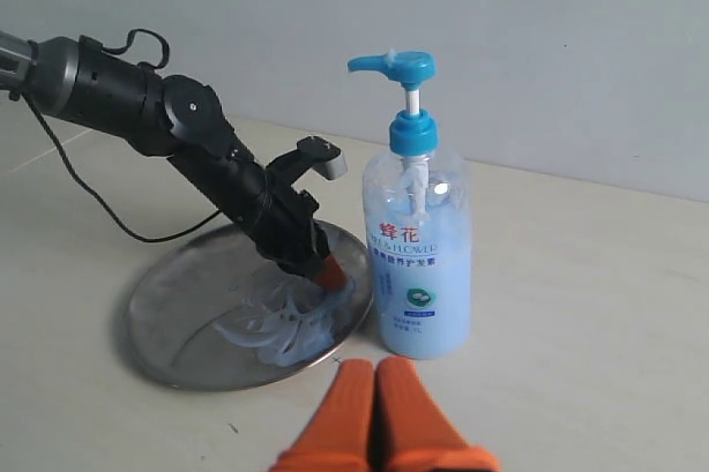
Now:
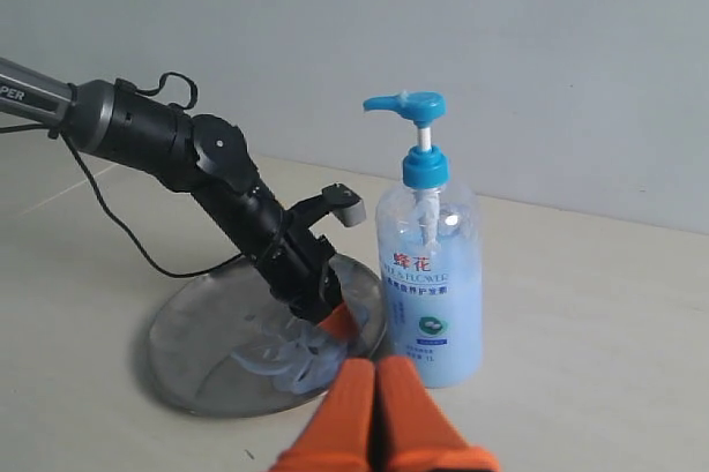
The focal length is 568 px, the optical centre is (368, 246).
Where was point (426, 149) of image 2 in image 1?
[415, 113]
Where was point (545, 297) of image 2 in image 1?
[535, 266]
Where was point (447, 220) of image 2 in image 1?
[436, 189]
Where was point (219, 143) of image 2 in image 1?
[193, 106]
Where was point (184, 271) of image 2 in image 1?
[160, 236]
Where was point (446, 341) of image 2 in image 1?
[434, 312]
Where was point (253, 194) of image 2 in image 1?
[232, 157]
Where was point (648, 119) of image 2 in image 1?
[644, 81]
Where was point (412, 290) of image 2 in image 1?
[400, 261]
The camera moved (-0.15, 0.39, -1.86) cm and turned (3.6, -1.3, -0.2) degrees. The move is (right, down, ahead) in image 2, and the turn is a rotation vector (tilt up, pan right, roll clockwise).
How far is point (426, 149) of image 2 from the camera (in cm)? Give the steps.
Match in image 1: (415, 113)
Lens distortion: small
Corrected for the turn = (415, 113) rotated by (-3.6, 1.3, 0.2) degrees = (428, 150)
Disparity in x = 428 − 426 = 2 px, too small to triangulate
Estimated depth ≈ 43.3 cm
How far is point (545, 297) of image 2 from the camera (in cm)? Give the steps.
Match in image 1: (535, 266)
Lens distortion: small
Corrected for the turn = (535, 266) rotated by (-3.6, 1.3, 0.2) degrees = (550, 303)
Disparity in y = 303 − 297 = 6 px, too small to triangulate
Estimated depth ≈ 61.1 cm
